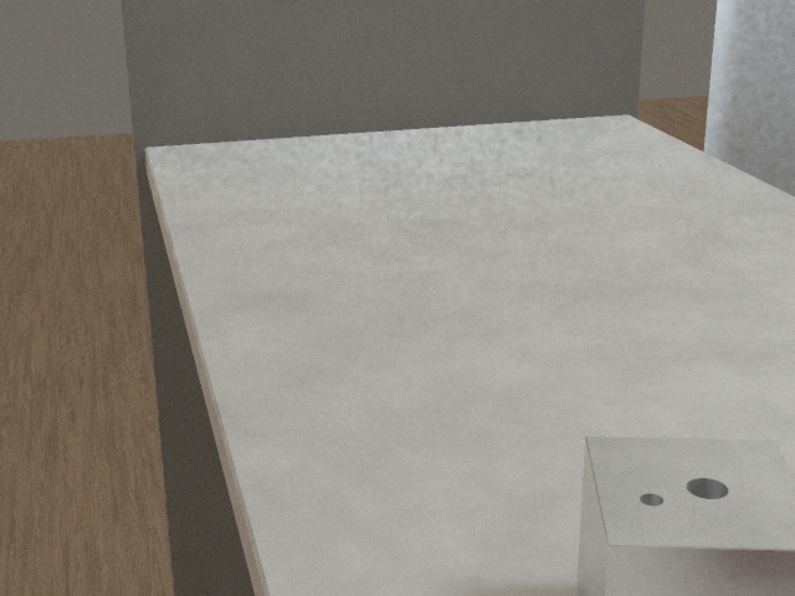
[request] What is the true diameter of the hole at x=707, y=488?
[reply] approximately 0.016 m
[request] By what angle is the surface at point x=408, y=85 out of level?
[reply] approximately 90 degrees
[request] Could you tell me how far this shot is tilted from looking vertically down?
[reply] approximately 69 degrees
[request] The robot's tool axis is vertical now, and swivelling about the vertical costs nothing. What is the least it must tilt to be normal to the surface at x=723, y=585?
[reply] approximately 90 degrees
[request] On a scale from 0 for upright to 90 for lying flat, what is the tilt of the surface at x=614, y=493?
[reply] approximately 90 degrees
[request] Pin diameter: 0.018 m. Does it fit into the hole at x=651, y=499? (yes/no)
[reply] no
